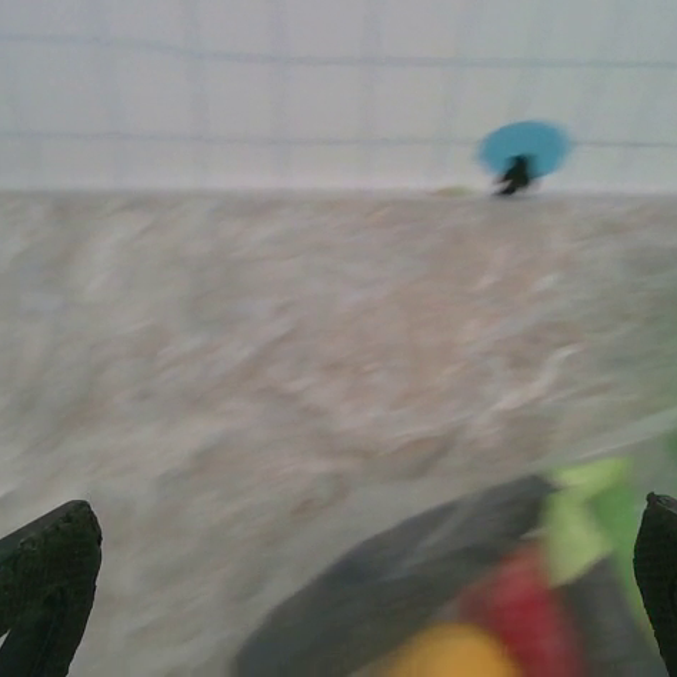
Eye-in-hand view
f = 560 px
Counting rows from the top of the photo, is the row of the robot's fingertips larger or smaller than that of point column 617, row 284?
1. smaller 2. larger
2. larger
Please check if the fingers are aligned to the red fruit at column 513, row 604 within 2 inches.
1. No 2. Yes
1. No
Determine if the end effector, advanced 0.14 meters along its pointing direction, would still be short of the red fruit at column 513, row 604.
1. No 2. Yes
1. No
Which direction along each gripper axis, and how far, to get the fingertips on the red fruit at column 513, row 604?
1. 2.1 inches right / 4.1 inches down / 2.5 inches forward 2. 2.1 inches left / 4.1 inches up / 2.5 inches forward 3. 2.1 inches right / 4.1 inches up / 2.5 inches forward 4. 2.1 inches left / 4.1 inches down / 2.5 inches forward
1. 2.1 inches right / 4.1 inches down / 2.5 inches forward
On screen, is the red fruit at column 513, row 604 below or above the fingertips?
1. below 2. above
1. below
